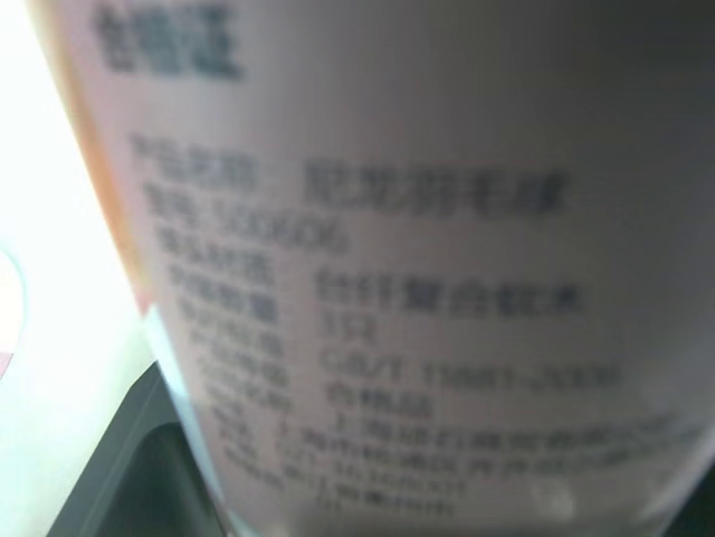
[request] How far off is the spot at pixel [480, 508] from whoever took this picture? Give it in millimetres.
[reply] 71
[request] Give an estimate of the distance between the spot at pixel [408, 276] and the spot at pixel [427, 496]. Give it in millimetres.
[reply] 42
[request] What's the as-the-crow-flies distance from the spot at pixel [480, 508] to the spot at pixel [350, 67]? Give it in millimetres.
[reply] 70
[request] Say which is more distant from the camera: the spot at pixel [380, 455] or the spot at pixel [350, 67].
[reply] spot at pixel [380, 455]
[request] Where along the depth axis is the spot at pixel [215, 253], counting from the camera? Give it in millimetres.
[reply] 41
[request] Need depth of the spot at pixel [652, 492] from the camera. Give it in millimetres.
[reply] 63
[request] At what distance from the camera does the spot at pixel [408, 276] appear? Give it in millimetres.
[reply] 36
[request] How far is the spot at pixel [427, 496] from me, looking through this camera? Give it in millimetres.
[reply] 63
